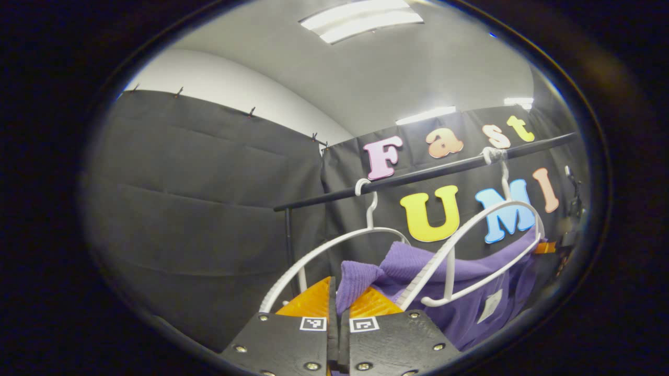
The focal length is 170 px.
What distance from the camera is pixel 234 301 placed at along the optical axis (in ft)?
1.66

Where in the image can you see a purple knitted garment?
[402,263]

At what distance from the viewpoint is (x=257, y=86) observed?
53.63 inches

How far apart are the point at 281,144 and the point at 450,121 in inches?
48.03

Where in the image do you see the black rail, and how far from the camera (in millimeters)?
(428,172), 229 millimeters

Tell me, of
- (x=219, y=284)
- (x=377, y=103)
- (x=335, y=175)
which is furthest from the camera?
(x=377, y=103)

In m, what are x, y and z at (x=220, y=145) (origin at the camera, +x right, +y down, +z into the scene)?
(-0.642, -0.285, 0.762)

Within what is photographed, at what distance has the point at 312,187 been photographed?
115.8cm

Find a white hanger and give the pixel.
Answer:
(470, 245)

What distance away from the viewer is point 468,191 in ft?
2.18

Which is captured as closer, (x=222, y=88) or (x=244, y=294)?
(x=244, y=294)

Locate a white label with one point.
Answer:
(491, 305)

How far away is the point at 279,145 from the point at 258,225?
64.2 centimetres

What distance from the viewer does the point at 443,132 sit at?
86.8 centimetres

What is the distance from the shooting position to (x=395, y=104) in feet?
7.30

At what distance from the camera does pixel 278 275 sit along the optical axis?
2.386 feet

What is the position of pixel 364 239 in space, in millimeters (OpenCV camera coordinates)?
(170, 311, 881)

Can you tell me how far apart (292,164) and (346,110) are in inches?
75.48

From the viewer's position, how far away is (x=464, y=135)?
2.520 feet

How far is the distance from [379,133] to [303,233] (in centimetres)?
96.5

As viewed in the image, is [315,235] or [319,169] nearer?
[315,235]
